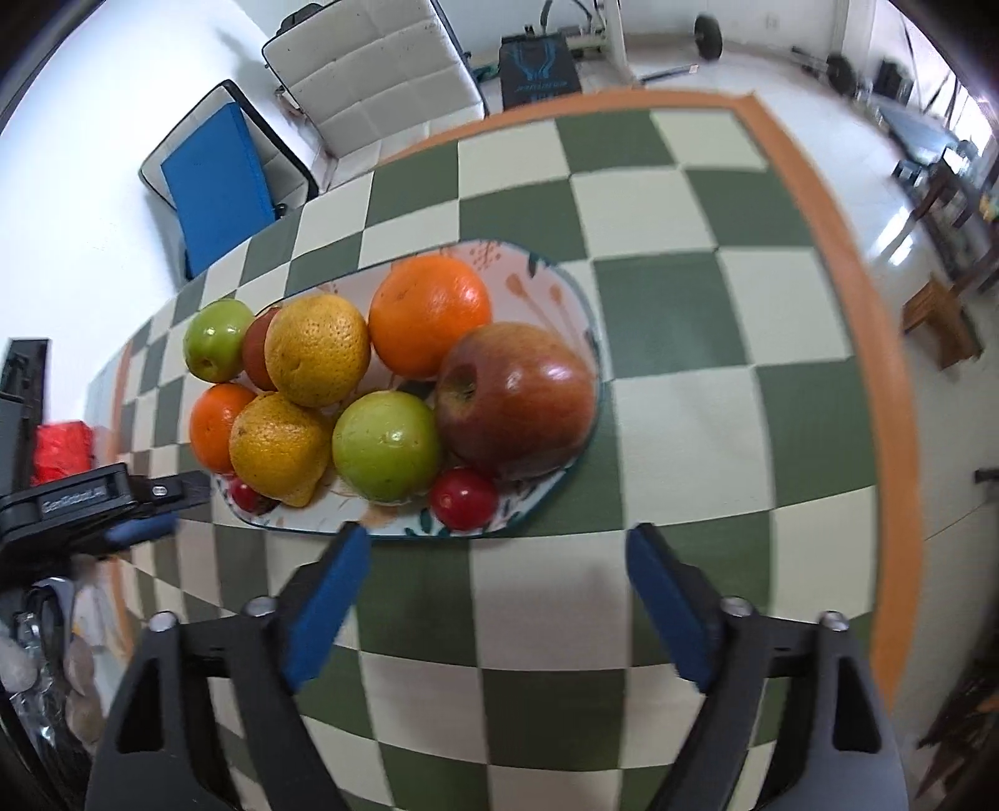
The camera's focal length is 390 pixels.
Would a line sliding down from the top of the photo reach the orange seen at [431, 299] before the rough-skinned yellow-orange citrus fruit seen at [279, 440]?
yes
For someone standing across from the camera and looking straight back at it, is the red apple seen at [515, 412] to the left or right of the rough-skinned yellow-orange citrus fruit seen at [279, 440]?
left
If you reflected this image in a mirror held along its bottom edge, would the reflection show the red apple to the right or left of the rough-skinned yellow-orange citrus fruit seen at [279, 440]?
right
